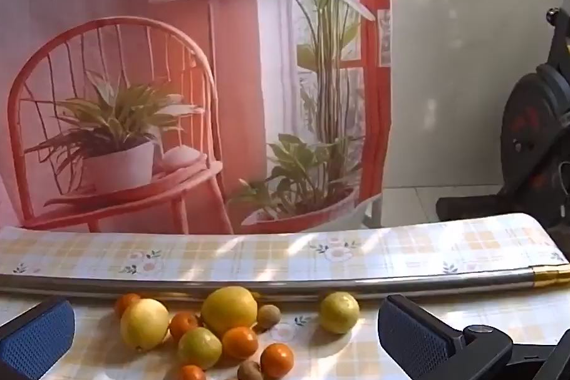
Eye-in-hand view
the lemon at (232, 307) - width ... 6 cm.
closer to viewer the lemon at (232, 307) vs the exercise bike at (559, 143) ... The lemon.
